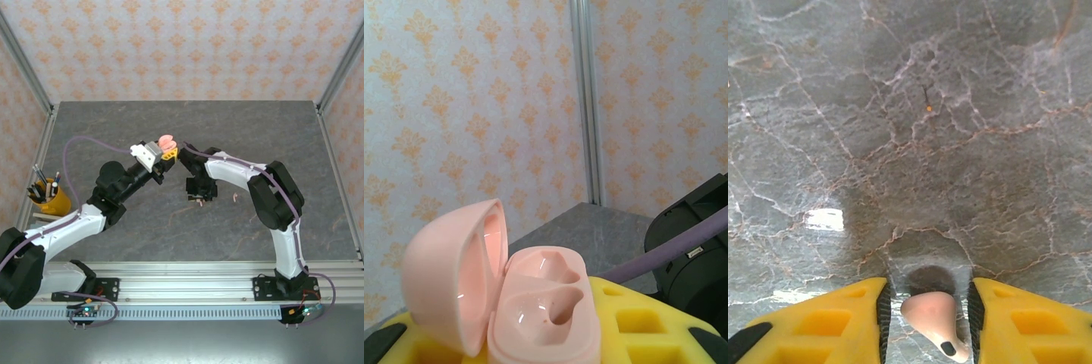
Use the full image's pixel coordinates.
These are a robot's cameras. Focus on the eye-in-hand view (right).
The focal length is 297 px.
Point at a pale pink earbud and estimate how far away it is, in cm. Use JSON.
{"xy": [930, 315], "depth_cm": 8.6}
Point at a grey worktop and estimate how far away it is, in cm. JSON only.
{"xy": [986, 114], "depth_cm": 6.9}
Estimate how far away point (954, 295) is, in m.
0.09
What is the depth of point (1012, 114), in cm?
6.9
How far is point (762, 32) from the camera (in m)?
0.07
